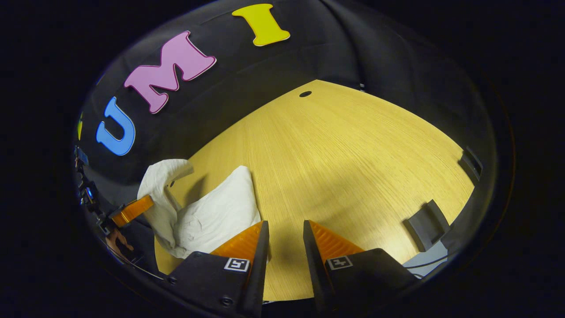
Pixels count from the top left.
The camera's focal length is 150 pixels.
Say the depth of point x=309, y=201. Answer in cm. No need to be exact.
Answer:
approx. 23 cm
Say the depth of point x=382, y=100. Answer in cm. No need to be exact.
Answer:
approx. 30 cm
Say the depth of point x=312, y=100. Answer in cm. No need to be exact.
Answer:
approx. 46 cm
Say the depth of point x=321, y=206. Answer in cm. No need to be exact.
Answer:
approx. 22 cm
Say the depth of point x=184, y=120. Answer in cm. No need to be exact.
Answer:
approx. 50 cm
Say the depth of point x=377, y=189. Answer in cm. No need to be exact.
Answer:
approx. 18 cm
